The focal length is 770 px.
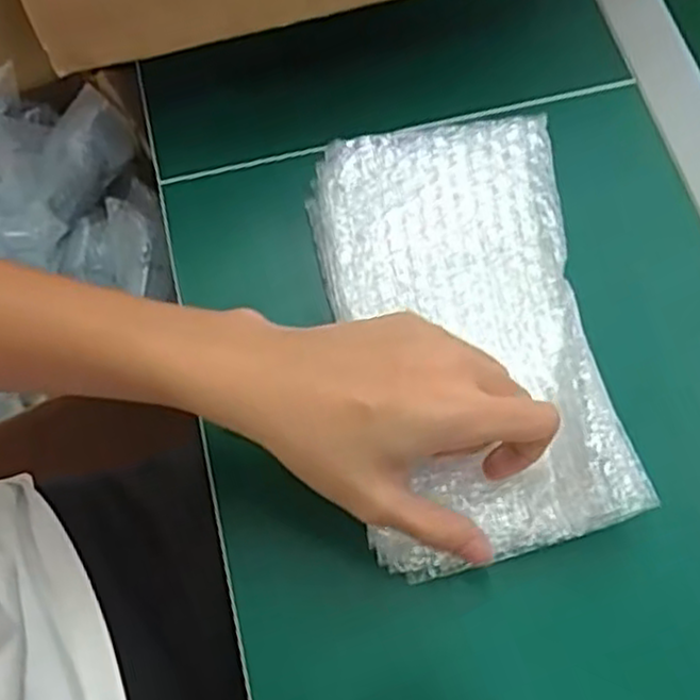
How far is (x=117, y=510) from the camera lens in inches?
17.79

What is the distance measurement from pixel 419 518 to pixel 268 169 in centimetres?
24.9

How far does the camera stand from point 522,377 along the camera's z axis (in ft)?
1.249

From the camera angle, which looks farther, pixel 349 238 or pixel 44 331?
pixel 349 238

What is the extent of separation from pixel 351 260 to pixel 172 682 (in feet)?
0.832

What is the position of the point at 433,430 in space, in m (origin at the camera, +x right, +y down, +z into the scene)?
(0.035, 0.033, 0.316)

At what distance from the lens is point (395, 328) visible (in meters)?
0.348

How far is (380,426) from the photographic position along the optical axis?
0.315 m

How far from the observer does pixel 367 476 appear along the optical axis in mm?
318

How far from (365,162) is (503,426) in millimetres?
173

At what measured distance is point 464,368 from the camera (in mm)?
327

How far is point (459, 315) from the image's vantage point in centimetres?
39.7

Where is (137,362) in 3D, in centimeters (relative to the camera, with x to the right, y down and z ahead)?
(-9.1, 0.5, 33.2)

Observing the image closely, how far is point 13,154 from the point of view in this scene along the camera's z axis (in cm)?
82.8

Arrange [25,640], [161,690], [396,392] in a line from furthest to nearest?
1. [161,690]
2. [25,640]
3. [396,392]

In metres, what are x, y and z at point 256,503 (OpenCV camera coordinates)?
(-0.052, 0.086, 0.429)

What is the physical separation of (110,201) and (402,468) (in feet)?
1.904

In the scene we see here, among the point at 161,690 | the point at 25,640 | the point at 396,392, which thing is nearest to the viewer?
the point at 396,392

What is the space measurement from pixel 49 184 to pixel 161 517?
1.651 feet

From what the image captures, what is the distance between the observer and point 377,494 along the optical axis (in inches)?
12.63

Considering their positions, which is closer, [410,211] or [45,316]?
[45,316]

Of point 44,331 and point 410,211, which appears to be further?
point 410,211

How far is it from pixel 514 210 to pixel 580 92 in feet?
0.384
